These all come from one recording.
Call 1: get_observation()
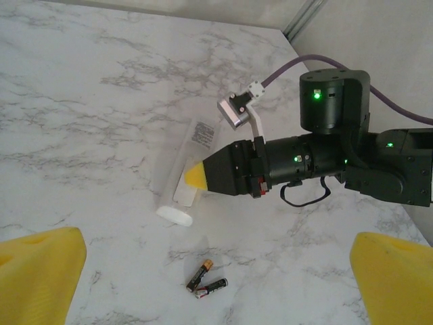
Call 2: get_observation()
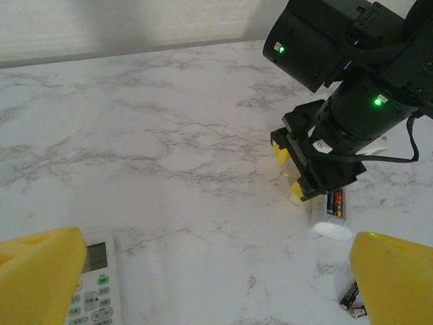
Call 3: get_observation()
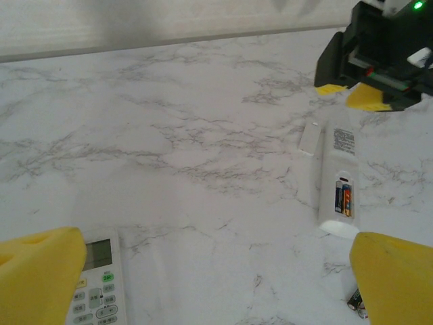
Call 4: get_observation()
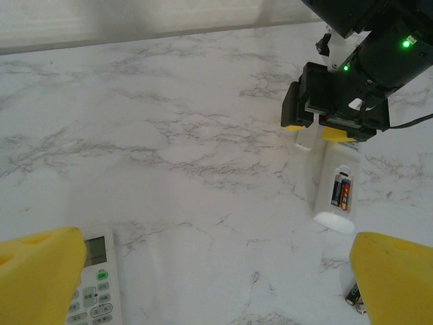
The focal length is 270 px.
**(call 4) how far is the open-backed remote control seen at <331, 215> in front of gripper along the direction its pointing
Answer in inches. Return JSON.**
{"answer_in": 7.0}

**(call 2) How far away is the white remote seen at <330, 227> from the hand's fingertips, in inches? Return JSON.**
{"answer_in": 10.9}

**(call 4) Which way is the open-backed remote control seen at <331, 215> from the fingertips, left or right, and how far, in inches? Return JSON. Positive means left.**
{"left_in": -5.3}

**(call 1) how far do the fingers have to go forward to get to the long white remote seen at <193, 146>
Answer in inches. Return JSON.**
{"answer_in": 11.5}

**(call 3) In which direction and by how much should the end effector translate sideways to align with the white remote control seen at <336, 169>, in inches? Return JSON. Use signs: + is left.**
{"left_in": -6.3}

